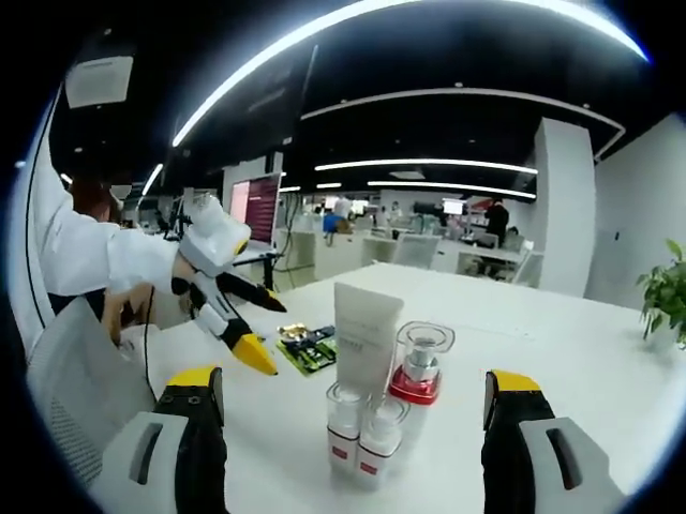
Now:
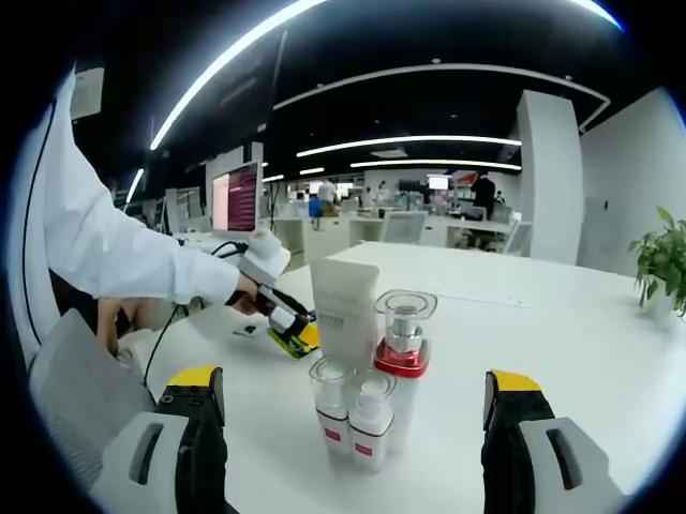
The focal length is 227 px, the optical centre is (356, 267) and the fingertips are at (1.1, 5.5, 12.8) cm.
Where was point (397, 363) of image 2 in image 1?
[410, 390]
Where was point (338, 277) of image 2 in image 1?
[362, 306]
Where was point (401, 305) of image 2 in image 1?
[420, 337]
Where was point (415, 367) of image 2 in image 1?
[427, 396]
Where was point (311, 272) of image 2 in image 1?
[335, 297]
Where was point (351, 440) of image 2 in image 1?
[357, 459]
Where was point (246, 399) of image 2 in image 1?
[252, 408]
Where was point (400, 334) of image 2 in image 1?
[417, 364]
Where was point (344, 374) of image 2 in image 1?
[361, 398]
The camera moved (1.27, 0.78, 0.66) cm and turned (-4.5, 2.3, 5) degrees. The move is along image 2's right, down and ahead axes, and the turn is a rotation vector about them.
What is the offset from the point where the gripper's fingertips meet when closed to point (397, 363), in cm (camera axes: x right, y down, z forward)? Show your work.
In image 1: (410, 390)
Lens distortion: too large to triangulate
Estimated depth ≈ 13.9 cm
Right of the camera ≈ 2.7 cm
Down from the camera ≈ 6.4 cm
Offset = (right, down, depth) - fingertips = (2.7, 6.4, 13.9) - (1.1, 5.5, 12.8) = (1.6, 0.9, 1.1) cm
Between the fingers? maybe
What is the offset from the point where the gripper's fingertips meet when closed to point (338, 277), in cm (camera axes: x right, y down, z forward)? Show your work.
In image 1: (362, 306)
Lens distortion: small
With the camera's turn undone = (362, 306) rotated by (4.5, -2.3, -5) degrees = (355, 288)
Disparity in x = 355 - 338 = 17 px
Pixels from centre = 355 - 356 = -1 px
Depth = (focal length × move right - pixels from centre × move ahead) / disparity = (227 × 1.27 - (-1) × 0.66) / 17 = (288.29 - (-0.66)) / 17 = 288.95 / 17 = 17.0 cm
Right of the camera = (x - centre x) × depth / focal length = (338 - 356) × 17.0 / 227 = -1.3 cm
Down from the camera = (y - centre y) × depth / focal length = (277 - 267) × 17.0 / 227 = 0.7 cm
Offset = (right, down, depth) - fingertips = (-1.3, 0.7, 17.0) - (1.1, 5.5, 12.8) = (-2.4, -4.8, 4.2) cm
Between the fingers? no
